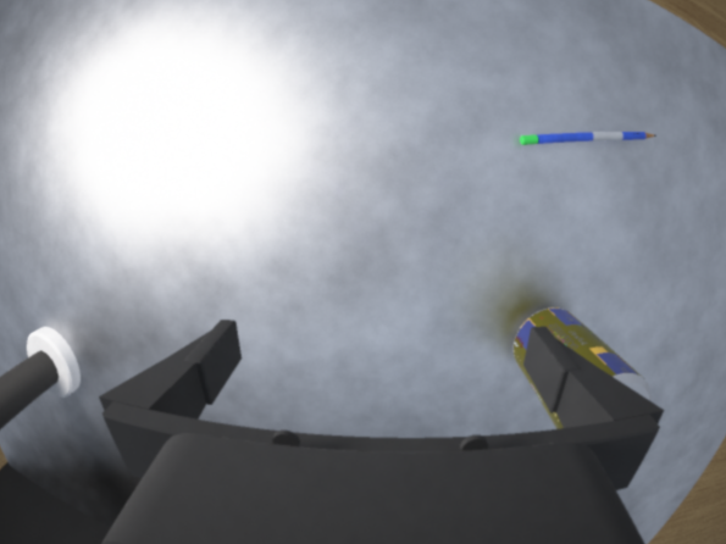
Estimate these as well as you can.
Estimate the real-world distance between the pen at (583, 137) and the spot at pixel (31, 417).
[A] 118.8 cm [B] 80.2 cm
B
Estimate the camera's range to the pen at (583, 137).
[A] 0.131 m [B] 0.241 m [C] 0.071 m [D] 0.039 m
B
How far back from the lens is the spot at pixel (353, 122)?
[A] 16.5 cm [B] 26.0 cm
B
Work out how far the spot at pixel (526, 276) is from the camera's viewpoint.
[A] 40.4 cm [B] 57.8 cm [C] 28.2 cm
C
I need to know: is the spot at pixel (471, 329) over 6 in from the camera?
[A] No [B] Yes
B
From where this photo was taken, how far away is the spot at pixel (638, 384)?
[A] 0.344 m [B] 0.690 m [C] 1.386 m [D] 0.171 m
D
